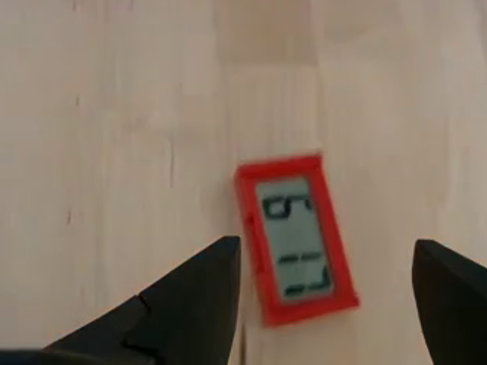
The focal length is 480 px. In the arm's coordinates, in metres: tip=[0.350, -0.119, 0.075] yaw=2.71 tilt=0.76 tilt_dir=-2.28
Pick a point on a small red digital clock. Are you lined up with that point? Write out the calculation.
Small red digital clock: at (294, 239)
Spot straight below the gripper: (263, 296)
Error right in the image ~ 0.012 m
Error up in the image ~ 0.021 m
Image right, in the arm's axes = (cos(yaw), sin(yaw)) = (cos(2.71), sin(2.71)) = (-0.908, 0.418)
Image up, in the arm's axes = (-sin(yaw), cos(yaw)) = (-0.418, -0.908)
Move = error right * image right + error up * image up = 0.012 * (-0.908, 0.418) + 0.021 * (-0.418, -0.908) = (-0.020, -0.014) m
New position = tip + move = (0.350, -0.119) + (-0.020, -0.014) = (0.330, -0.133) m
Length of the move = sqrt((-0.020)**2 + (-0.014)**2) = 0.024 m
Lined up (within 0.02 m)? 0.024 >= 0.02, so no
